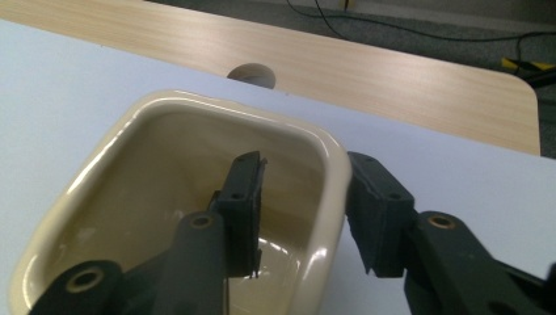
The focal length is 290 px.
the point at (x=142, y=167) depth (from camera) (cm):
10.4
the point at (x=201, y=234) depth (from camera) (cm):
6.4
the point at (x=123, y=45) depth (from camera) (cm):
31.9
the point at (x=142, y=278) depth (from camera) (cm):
6.0
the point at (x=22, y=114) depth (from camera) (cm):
24.8
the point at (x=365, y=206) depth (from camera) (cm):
8.0
